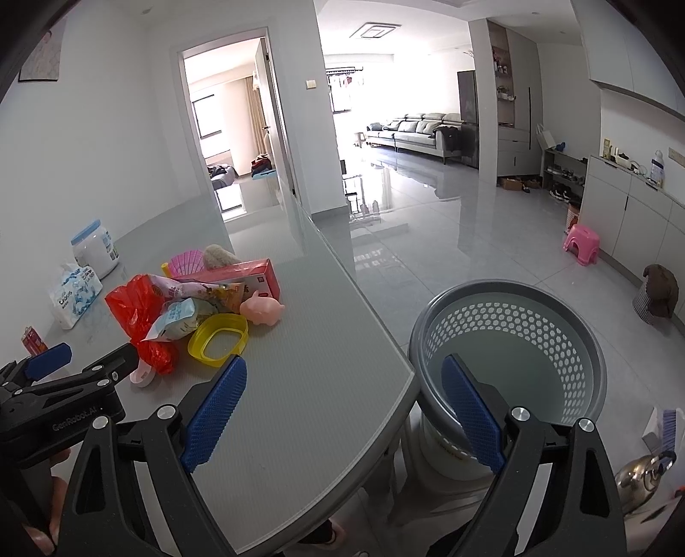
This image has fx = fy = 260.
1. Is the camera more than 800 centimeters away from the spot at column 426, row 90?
No
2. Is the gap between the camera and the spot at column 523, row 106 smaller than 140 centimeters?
No
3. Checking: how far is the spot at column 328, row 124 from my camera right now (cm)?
196.0
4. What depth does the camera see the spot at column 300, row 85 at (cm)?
167.3
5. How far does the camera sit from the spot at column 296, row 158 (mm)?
2073
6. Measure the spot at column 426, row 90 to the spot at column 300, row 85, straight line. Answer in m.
3.599
